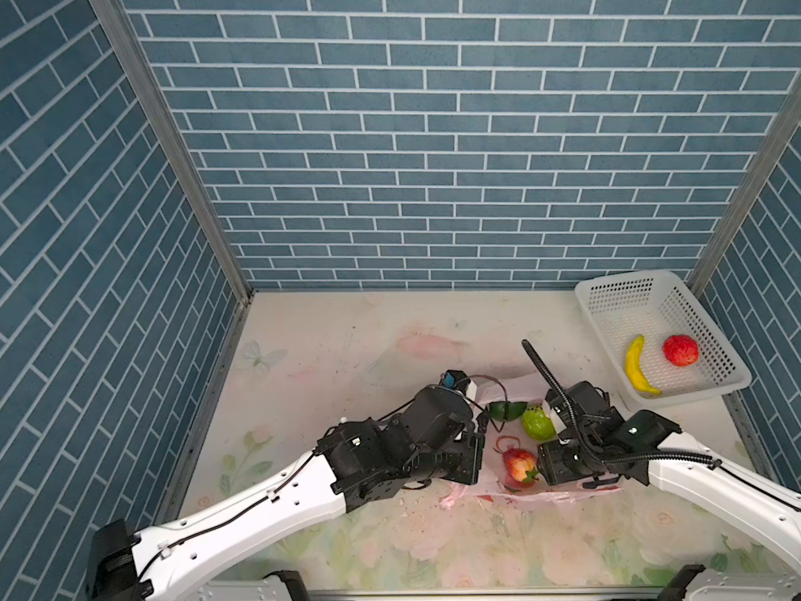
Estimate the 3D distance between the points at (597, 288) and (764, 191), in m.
0.40
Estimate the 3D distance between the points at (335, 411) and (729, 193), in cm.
100.4
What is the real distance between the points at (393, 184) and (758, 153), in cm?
76.9
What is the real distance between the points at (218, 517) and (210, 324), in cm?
79.7
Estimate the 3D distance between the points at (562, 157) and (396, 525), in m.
0.80
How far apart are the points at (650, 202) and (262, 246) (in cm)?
93.0
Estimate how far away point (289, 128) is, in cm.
94.3
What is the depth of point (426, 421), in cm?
51.5
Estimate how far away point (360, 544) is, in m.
0.84
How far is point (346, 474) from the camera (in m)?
0.48
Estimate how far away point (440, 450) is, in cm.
54.9
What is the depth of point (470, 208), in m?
1.09
